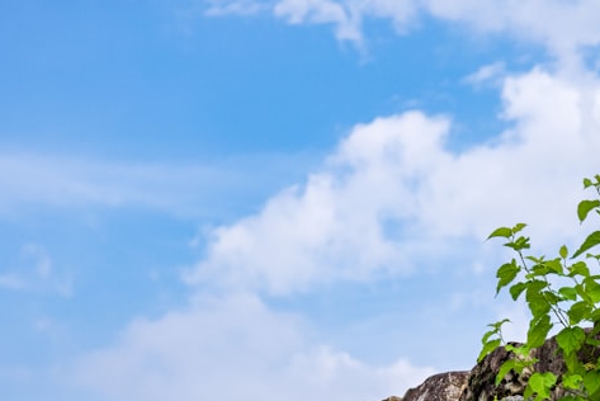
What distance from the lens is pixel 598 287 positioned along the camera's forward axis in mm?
7268

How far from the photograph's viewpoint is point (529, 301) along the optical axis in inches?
290

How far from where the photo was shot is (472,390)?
8413 millimetres

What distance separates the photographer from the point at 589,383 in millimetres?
7243

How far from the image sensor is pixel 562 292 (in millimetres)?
7299

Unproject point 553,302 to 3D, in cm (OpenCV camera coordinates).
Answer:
(111, 45, 732)

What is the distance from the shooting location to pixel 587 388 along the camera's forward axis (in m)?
7.22

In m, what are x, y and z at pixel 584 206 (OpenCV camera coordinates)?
(1.22, 0.02, 7.20)

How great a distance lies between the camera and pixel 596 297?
23.8ft

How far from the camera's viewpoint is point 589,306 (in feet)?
23.7

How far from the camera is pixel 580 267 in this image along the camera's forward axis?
7269mm

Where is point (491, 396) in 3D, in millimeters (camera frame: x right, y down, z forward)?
(946, 968, 8259)
